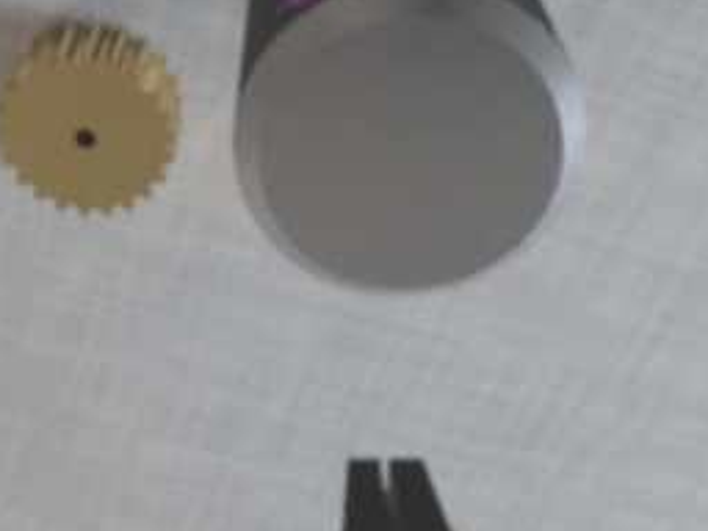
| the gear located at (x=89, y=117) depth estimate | 291 mm |
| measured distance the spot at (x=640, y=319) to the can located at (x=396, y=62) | 211 mm |
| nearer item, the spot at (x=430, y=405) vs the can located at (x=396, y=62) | the can located at (x=396, y=62) |
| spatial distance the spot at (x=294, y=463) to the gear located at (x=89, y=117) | 145 mm |
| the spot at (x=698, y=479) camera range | 394 mm |
